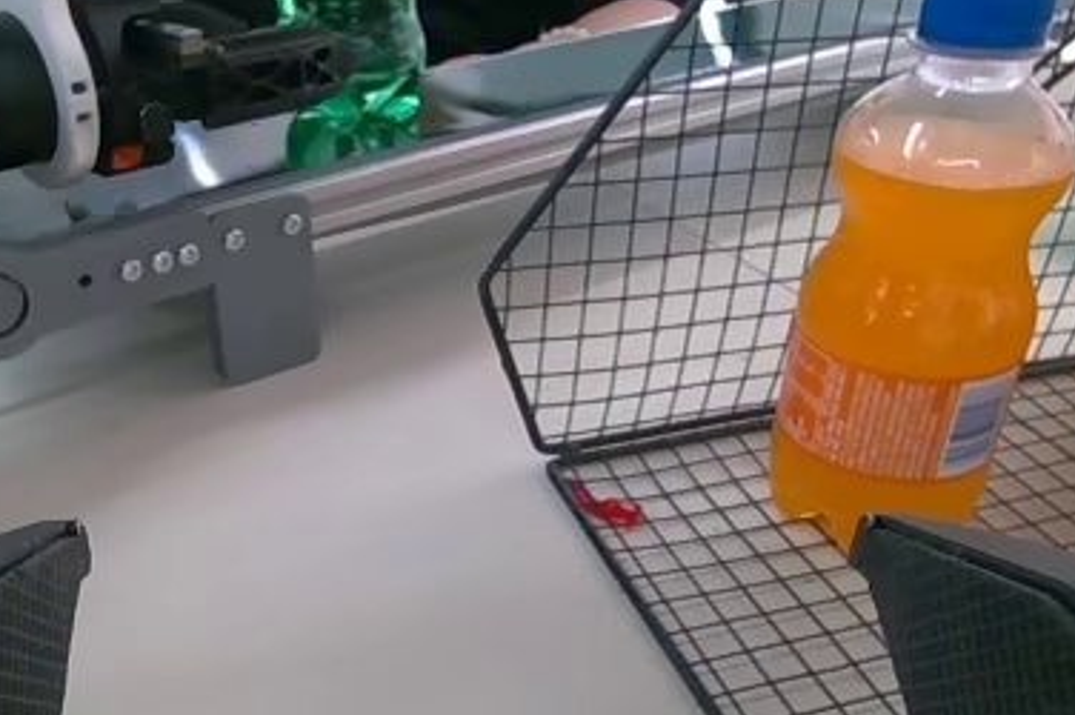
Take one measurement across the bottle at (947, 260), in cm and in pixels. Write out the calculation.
Real size ~ 4.9 cm
Opposite edges: (839, 231), (1032, 283)
Size in pixels = sqrt((1032 - 839)**2 + (283 - 231)**2) = 200 px
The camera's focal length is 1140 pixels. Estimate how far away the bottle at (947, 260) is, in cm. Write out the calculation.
Distance = focal length * real size / size in pixels = 1140 * 4.9 / 200 = 27.9 cm
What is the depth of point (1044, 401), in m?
0.394
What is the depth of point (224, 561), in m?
0.344
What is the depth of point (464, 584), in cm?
33.1
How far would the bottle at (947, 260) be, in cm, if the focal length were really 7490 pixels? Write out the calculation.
Distance = focal length * real size / size in pixels = 7490 * 4.9 / 200 = 183.5 cm
